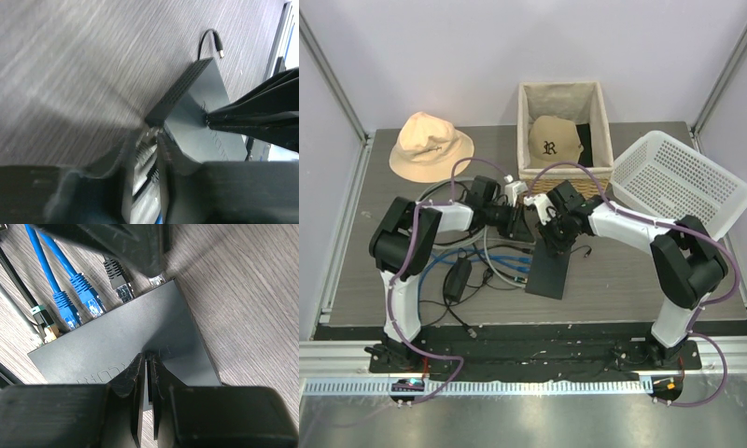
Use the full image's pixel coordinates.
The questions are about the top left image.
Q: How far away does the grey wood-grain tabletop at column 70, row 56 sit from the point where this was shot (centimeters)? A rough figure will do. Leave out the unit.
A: 12
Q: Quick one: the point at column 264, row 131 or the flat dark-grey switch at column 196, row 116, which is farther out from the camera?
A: flat dark-grey switch at column 196, row 116
